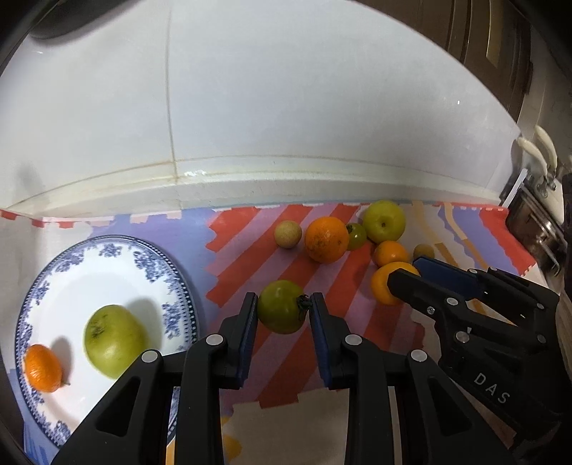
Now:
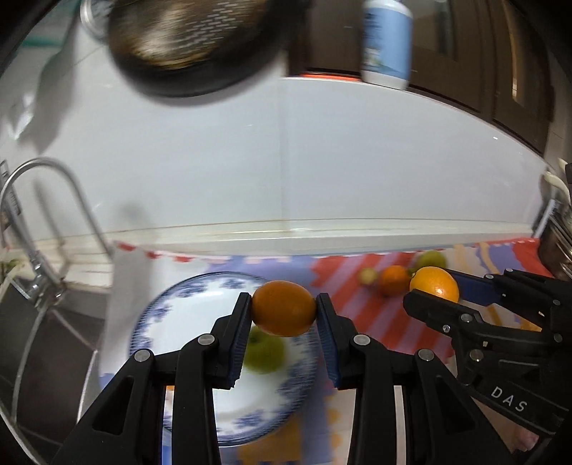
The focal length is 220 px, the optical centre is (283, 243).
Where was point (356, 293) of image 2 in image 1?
[274, 256]
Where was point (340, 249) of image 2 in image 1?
[248, 198]
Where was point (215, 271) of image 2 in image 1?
[95, 236]
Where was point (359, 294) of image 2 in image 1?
[278, 257]
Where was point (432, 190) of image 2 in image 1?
[378, 125]
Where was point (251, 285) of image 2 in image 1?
[128, 251]
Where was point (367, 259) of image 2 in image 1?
[288, 212]
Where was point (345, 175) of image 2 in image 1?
[252, 94]
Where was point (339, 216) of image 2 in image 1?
[247, 153]
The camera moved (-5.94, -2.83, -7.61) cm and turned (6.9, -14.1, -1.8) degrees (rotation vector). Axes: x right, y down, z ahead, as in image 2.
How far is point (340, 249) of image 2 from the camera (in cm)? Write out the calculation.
In image 1: (248, 198)
Lens distortion: small
Without the rotation = (248, 198) rotated by (-6.9, 14.1, 1.8) degrees = (304, 225)
Disparity in x = 304 - 340 = -36 px
Pixels from centre = 304 - 283 = 21 px
Depth = (focal length * move right - pixels from centre * move ahead) / disparity = (220 * (-5.94) - 21 * (-7.61)) / (-36) = (-1306.8 - (-159.81)) / (-36) = -1146.99 / (-36) = 31.9 cm
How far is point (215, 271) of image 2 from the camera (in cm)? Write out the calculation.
In image 1: (95, 236)
Lens distortion: too large to triangulate
Depth ≈ 29.5 cm
